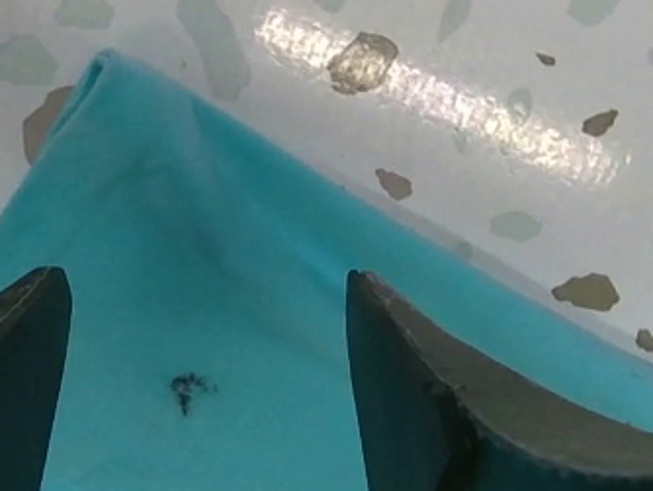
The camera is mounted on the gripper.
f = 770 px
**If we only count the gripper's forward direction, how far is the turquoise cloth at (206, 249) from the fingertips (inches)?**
1.4 inches

